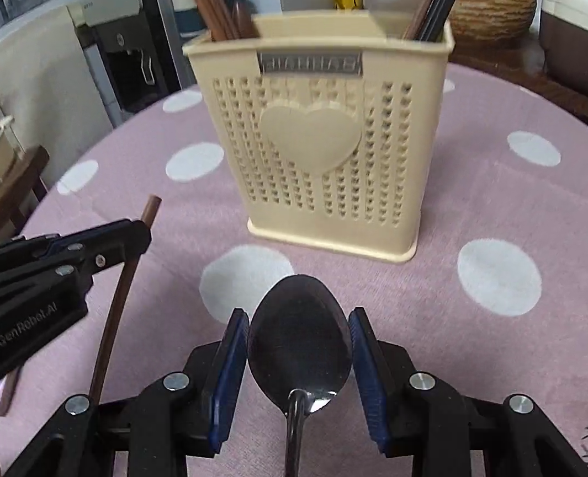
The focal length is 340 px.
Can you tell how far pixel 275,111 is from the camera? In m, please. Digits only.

0.174

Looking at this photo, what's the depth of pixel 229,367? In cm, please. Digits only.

8.6

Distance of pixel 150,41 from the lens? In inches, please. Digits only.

25.2

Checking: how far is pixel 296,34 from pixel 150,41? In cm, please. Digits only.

64.0

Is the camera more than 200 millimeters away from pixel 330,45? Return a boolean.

false

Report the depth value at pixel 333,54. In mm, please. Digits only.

139

